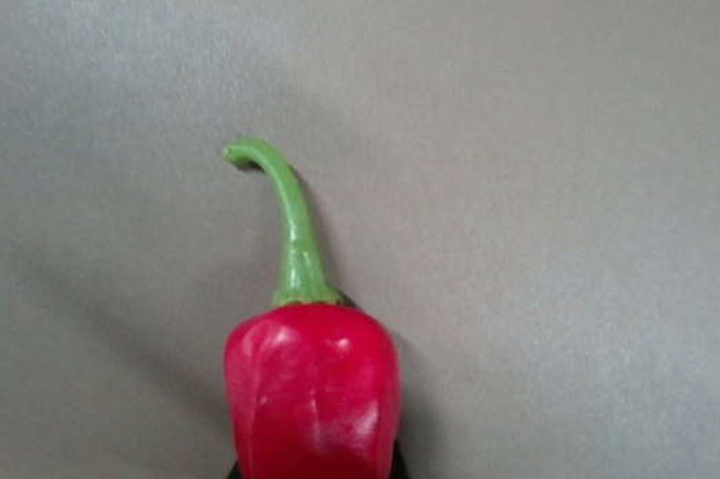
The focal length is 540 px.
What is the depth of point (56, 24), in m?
0.15
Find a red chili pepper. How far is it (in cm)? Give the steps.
Position in the image: (312, 371)
Endpoints: (226, 376), (398, 375)
Span in the image = √((398 − 226)² + (376 − 375)²) = 172 px
True span ≈ 3.9 cm
Depth = focal length × true span / span in the image = 540 × 3.9 / 172 = 12.2 cm
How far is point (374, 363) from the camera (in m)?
0.12
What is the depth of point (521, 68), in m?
0.14
